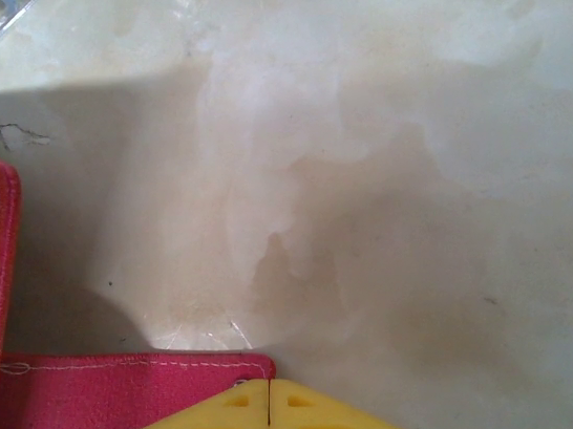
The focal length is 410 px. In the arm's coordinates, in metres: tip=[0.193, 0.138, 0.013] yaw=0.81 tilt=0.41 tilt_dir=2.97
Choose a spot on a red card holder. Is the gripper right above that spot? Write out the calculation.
Red card holder: pixel (56, 401)
Going straight down, the gripper lands at: (276, 389)
Gap right in the picture ≈ -0.057 m
Gap up in the picture ≈ -0.006 m
Picture right, in the arm's axes = (cos(yaw), sin(yaw)) = (cos(0.81), sin(0.81)) = (0.689, 0.724)
Picture up, in the arm's axes = (-sin(yaw), cos(yaw)) = (-0.724, 0.689)
Move = gap right × picture right + gap up × picture up = -0.057 × (0.689, 0.724) + (-0.006) × (-0.724, 0.689) = (-0.035, -0.045) m
New position = tip + move = (0.193, 0.138) + (-0.035, -0.045) = (0.158, 0.093) m
Length of the move = √((-0.035)² + (-0.045)²) = 0.057 m
Lined up (within 0.02 m)? 0.057 ≥ 0.02, so no
